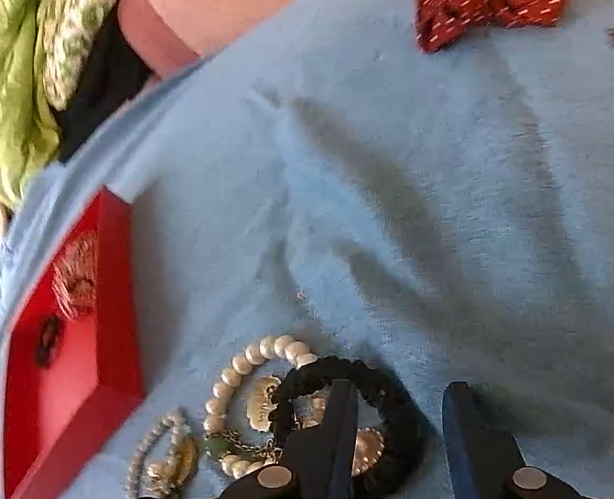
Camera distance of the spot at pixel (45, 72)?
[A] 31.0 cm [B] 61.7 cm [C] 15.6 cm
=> [B]
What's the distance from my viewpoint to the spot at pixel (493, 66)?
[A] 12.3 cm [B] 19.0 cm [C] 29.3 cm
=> [B]
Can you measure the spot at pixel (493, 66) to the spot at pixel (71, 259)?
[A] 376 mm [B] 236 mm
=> [A]
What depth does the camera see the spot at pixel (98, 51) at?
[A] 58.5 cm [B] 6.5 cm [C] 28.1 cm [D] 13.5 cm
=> [A]
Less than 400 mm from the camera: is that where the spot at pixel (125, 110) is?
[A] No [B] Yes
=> [A]
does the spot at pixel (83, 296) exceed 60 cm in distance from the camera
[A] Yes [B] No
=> [B]
